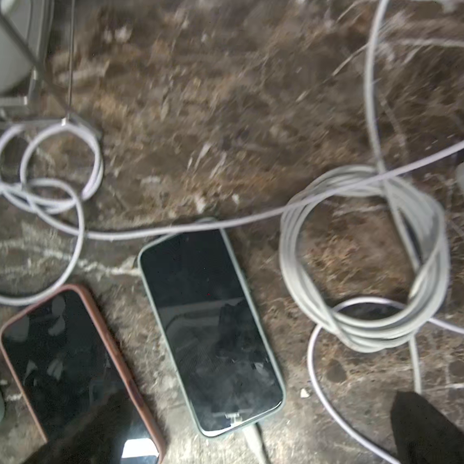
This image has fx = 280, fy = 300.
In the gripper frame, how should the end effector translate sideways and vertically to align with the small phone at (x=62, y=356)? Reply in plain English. The in-plane displacement from the gripper axis to the small phone at (x=62, y=356) amounts to 15.6 cm left and 8.5 cm down.
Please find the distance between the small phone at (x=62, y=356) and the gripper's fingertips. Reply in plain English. The distance separating the small phone at (x=62, y=356) from the fingertips is 20.1 cm.
